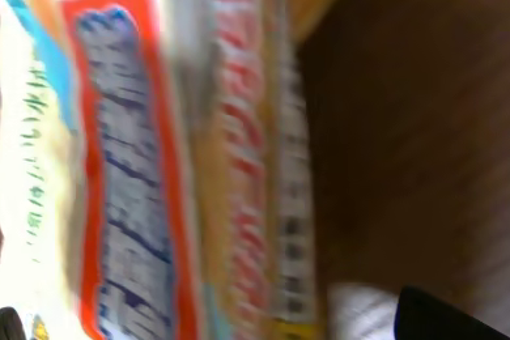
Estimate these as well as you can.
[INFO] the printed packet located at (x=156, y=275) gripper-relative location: 0.8cm left, 1.8cm up, 0.1cm back.
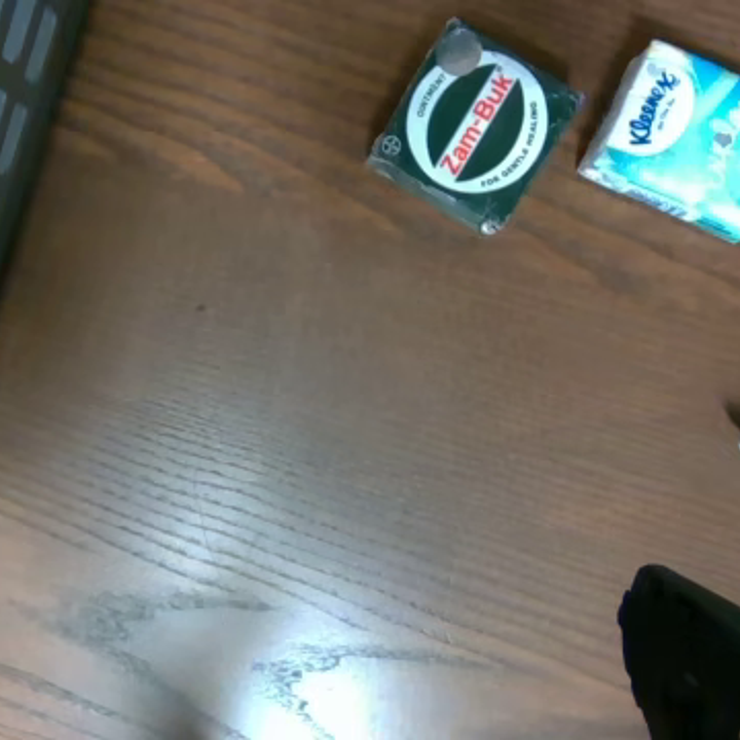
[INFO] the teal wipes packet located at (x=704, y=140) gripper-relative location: 16.1cm right, 4.0cm up, 20.1cm forward.
